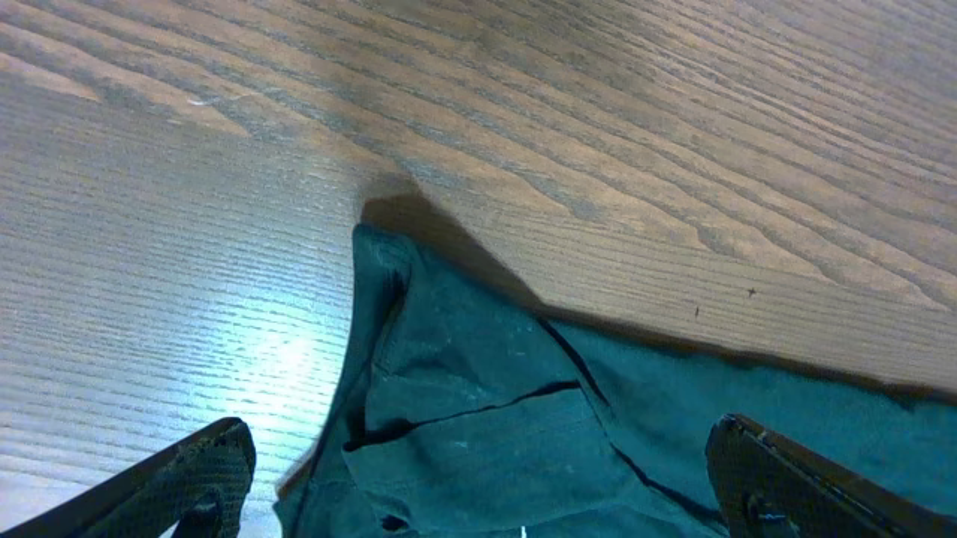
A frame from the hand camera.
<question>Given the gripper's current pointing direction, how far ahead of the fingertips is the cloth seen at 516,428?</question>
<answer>approx. 0.118 metres</answer>
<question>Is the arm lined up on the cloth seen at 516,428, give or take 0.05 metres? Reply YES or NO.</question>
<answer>NO</answer>
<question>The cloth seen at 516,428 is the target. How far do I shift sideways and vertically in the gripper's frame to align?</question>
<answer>right 0.019 metres, then down 0.111 metres</answer>
